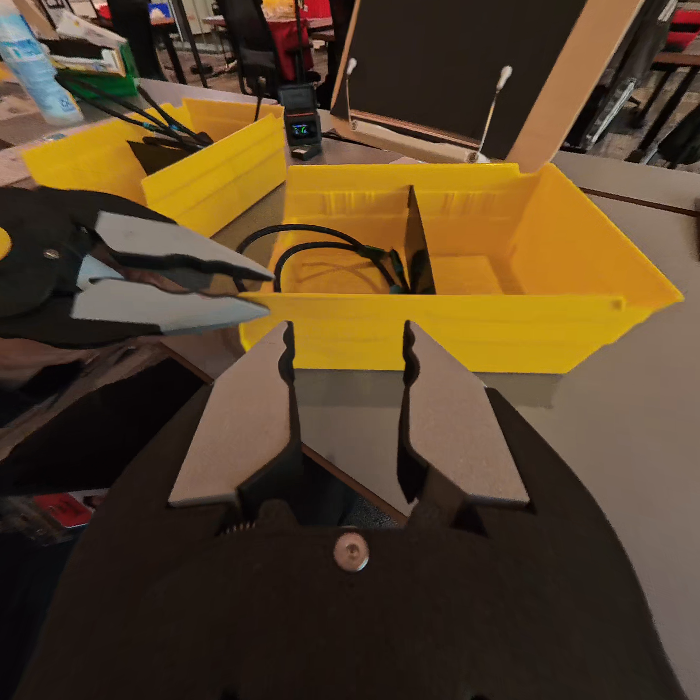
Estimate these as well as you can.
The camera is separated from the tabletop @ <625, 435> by 0.232 m.
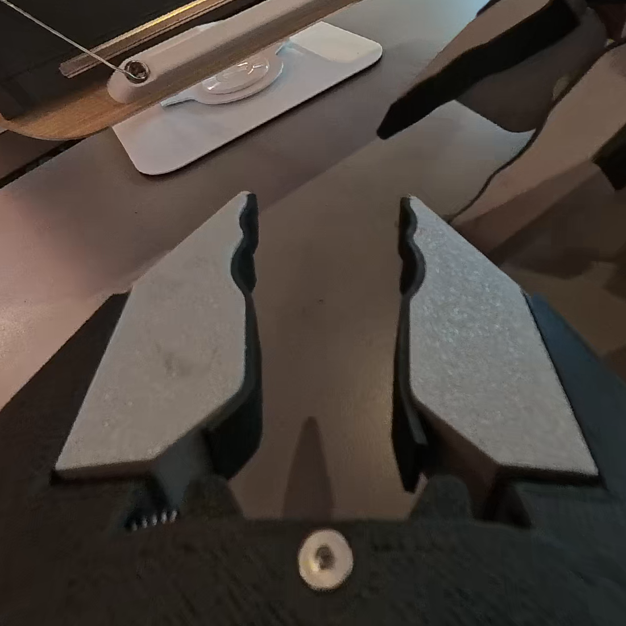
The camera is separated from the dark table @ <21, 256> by 0.313 m.
